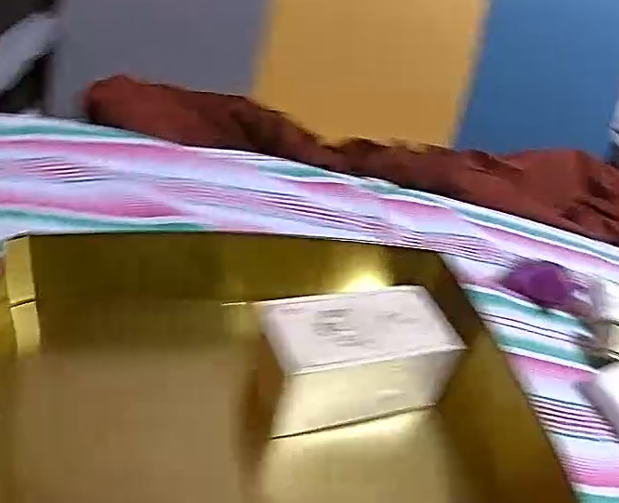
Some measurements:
How much farther the spot at (273, 27) is than the spot at (153, 93) from the camera: 348mm.
Depth comparison of the spot at (368, 416) and the spot at (612, 9): the farther is the spot at (612, 9).
Out of the spot at (345, 33) and the spot at (577, 214), the one further from the camera is the spot at (345, 33).
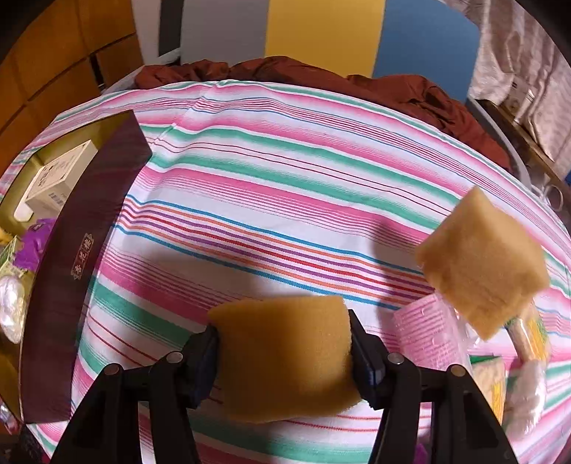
How much farther the spot at (326, 252) is than the spot at (455, 219) from the camera: 56mm.
Depth comparison of the yellow sponge near (289, 353) and the spot at (296, 74): the farther is the spot at (296, 74).
Out of the pink roll near (429, 331) and the spot at (110, 146), the one further from the camera is the spot at (110, 146).
